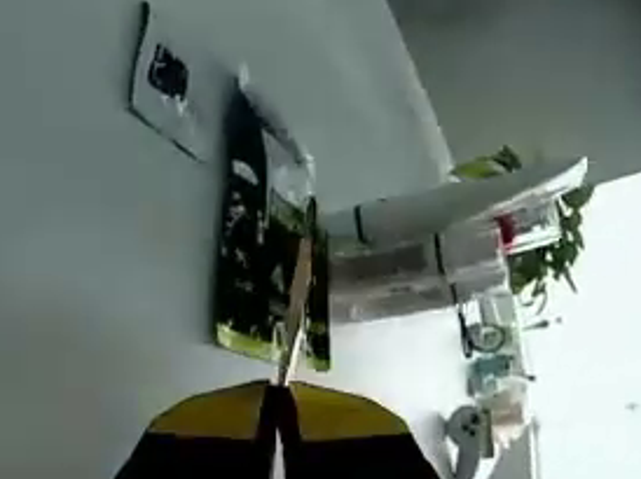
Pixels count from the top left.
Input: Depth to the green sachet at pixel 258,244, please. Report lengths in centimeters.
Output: ~24.7 centimeters
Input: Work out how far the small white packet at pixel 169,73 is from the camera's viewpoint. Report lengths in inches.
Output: ~7.9 inches
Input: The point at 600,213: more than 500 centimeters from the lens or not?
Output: no
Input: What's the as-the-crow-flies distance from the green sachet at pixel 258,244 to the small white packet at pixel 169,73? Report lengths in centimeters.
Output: ~9.4 centimeters
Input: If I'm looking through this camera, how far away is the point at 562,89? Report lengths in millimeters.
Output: ~2546 millimeters
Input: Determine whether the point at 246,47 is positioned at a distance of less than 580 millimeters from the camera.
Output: yes
